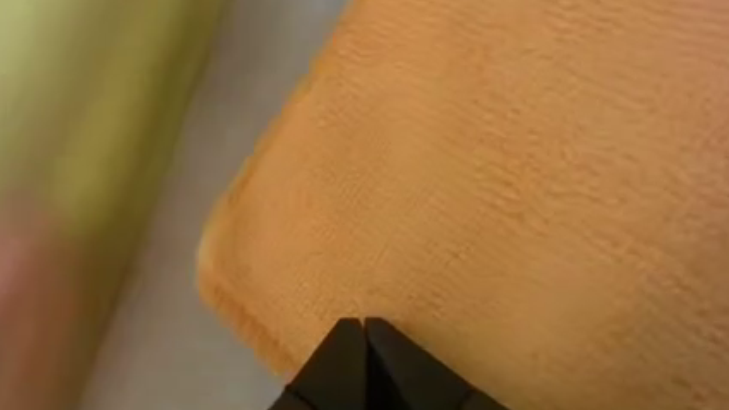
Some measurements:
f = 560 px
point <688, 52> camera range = 9 cm
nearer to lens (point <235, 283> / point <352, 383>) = point <352, 383>
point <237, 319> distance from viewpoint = 12 cm
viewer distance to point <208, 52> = 14 cm
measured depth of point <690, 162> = 8 cm
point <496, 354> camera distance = 9 cm
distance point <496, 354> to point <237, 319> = 6 cm
